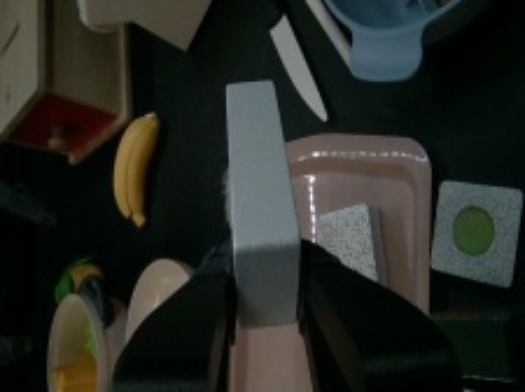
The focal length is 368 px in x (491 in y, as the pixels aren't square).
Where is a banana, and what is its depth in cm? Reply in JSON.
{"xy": [138, 167], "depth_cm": 38.6}
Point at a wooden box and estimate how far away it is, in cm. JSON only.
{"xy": [50, 55], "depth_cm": 37.9}
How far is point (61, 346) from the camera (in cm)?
43.5
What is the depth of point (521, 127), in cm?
19.1
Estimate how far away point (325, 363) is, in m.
0.114
